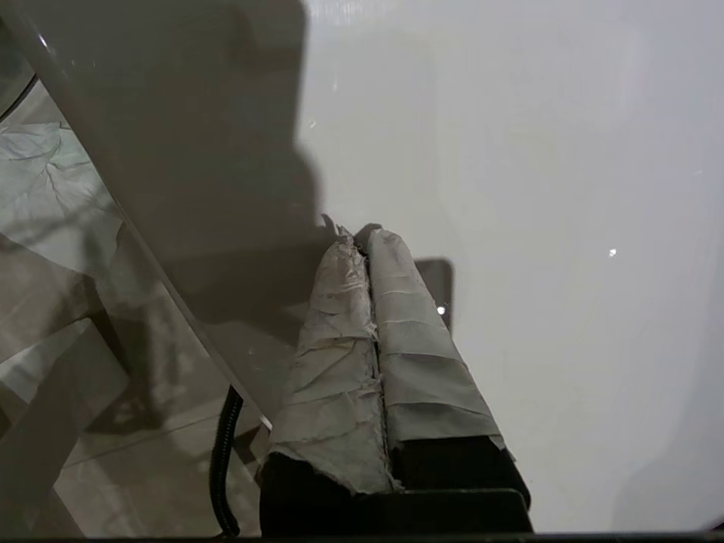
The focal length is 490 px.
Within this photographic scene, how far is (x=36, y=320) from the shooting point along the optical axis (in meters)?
0.549

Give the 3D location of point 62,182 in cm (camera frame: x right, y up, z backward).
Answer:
(-31.7, 9.5, -48.9)

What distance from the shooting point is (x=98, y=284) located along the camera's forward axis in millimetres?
556

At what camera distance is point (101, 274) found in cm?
55.2

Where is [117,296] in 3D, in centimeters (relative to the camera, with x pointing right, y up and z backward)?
(-29.8, -3.1, -56.9)

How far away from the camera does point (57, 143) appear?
1.559ft

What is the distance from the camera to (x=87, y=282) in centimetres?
55.0

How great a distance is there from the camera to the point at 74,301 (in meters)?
0.554

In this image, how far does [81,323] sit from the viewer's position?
1.853ft

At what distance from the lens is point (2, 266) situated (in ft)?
1.666

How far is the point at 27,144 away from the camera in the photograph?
0.463m

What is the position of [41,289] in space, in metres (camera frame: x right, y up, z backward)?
(-0.372, -0.021, -0.534)
